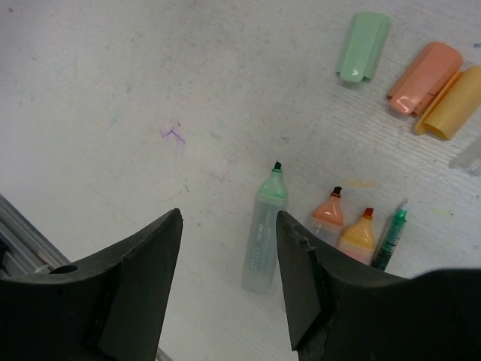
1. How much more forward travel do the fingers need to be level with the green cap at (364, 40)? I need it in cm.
10.5 centimetres
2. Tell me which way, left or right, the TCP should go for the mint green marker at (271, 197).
right
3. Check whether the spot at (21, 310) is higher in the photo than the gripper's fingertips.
no
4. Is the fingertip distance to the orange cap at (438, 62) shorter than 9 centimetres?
no
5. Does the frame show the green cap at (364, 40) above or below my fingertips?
above
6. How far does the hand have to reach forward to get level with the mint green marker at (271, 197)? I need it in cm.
5.6 centimetres
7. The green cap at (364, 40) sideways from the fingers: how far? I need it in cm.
right by 8.4 centimetres
